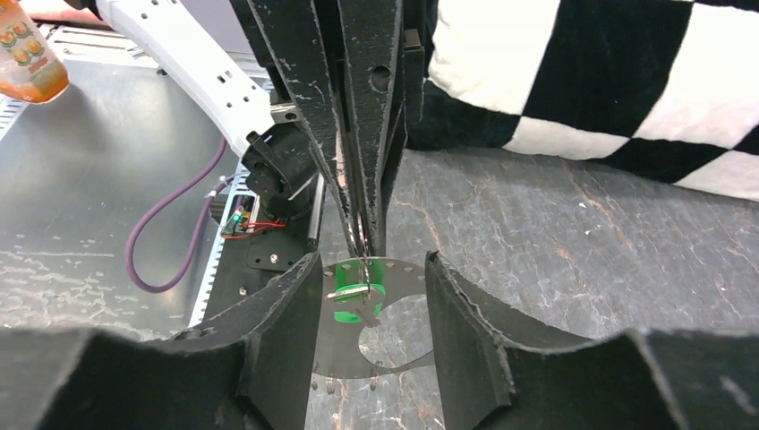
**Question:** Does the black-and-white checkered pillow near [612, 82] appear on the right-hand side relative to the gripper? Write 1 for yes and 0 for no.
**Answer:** 1

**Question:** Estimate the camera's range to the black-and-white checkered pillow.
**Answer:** 453mm.

